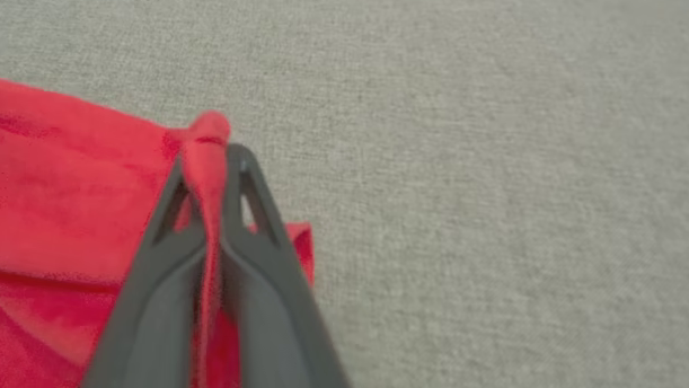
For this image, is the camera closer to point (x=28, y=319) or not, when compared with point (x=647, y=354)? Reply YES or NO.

YES.

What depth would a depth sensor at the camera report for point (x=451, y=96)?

Around 8.4 inches.

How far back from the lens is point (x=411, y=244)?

It's roughly 6.7 inches from the lens.

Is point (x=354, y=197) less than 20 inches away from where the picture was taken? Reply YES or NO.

YES.

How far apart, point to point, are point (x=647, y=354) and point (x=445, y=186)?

About 2.6 inches apart.

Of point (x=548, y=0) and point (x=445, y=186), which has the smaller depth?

It looks like point (x=445, y=186) is nearer.

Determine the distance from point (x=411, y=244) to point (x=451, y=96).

Close to 2.8 inches.

